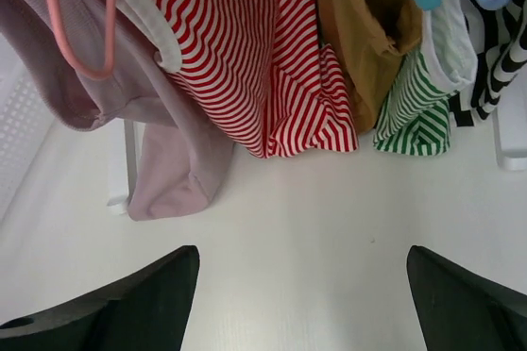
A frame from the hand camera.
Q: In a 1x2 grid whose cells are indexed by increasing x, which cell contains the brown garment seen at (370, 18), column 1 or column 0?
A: column 1
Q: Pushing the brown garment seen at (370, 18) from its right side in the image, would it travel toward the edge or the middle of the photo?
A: the middle
